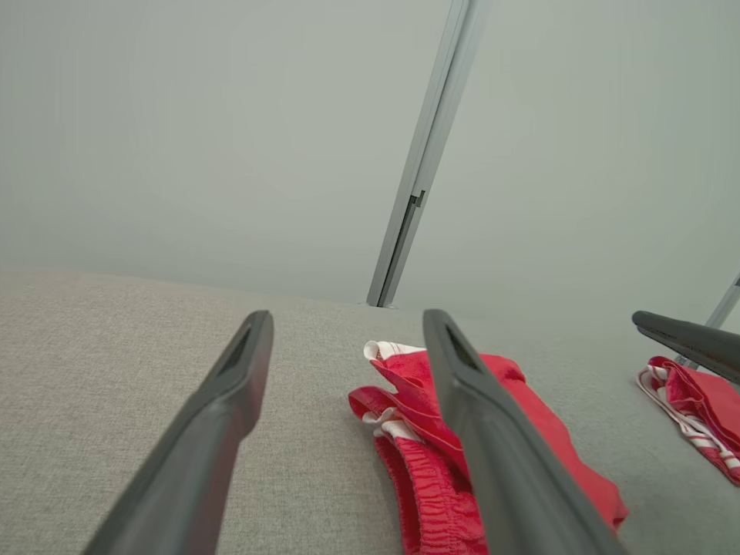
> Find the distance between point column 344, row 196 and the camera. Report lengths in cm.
74.4 cm
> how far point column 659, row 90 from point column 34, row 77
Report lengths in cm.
114.7 cm
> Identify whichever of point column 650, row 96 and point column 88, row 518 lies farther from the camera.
Point column 650, row 96
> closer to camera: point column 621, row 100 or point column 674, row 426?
Point column 674, row 426
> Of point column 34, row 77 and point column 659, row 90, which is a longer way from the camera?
Point column 659, row 90
